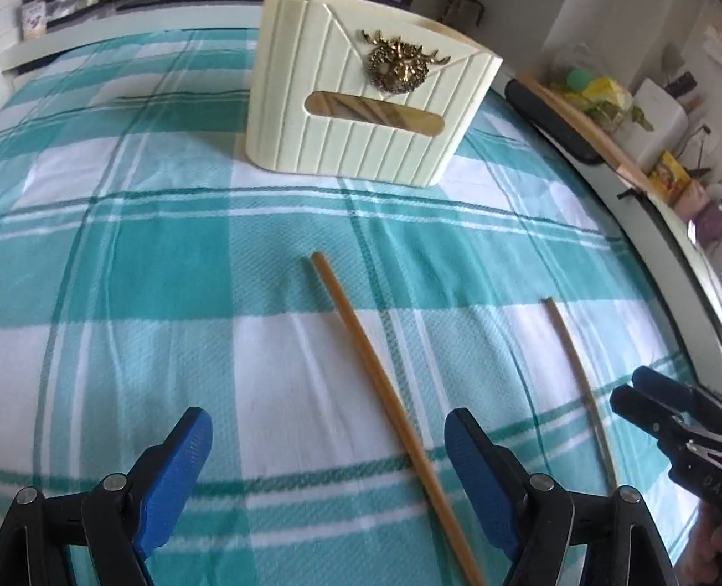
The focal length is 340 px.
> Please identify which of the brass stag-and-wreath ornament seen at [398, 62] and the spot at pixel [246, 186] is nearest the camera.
The brass stag-and-wreath ornament seen at [398, 62].
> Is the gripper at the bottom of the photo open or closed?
It is open.
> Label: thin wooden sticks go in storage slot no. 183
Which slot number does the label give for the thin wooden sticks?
The label gives slot no. 183.
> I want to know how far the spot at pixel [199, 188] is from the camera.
19.7 centimetres.
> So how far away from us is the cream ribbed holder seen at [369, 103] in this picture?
19.5 centimetres.
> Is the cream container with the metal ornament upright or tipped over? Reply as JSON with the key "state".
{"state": "upright"}
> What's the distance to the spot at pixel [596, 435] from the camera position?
17.9 centimetres.
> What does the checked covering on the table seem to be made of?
It seems to be made of woven fabric.
